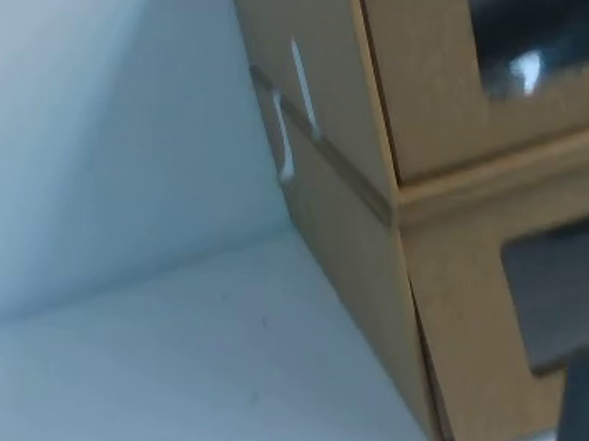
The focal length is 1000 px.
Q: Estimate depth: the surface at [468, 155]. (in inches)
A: 17.4in.
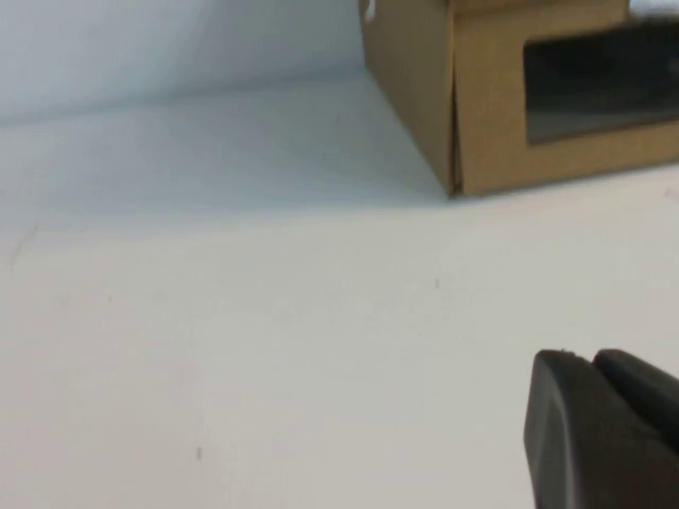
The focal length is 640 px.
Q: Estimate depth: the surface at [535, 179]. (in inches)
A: 17.5in.
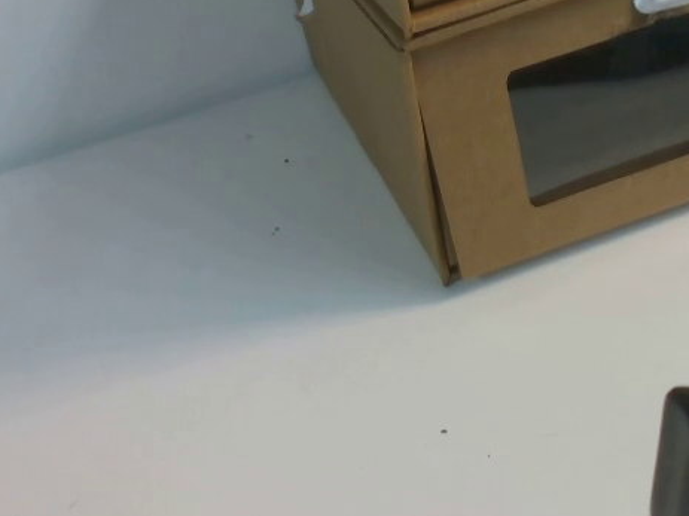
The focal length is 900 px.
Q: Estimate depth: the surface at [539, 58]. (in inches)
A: 16.5in.
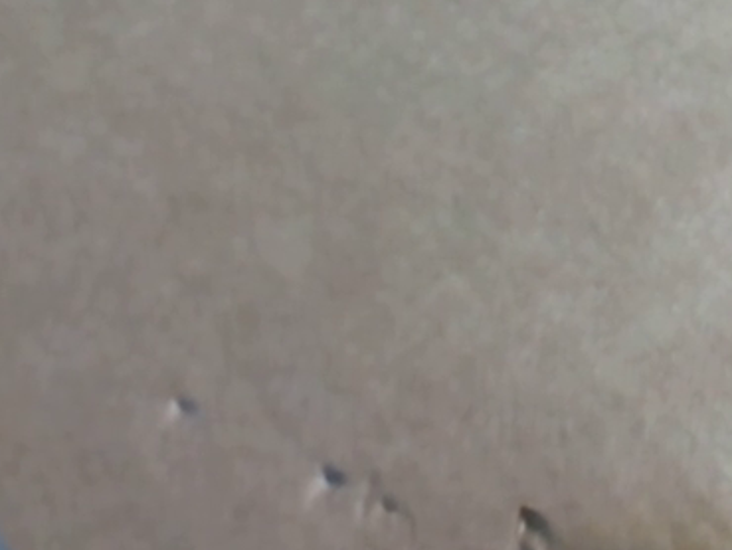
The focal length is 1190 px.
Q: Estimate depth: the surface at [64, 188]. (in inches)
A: 5.6in.
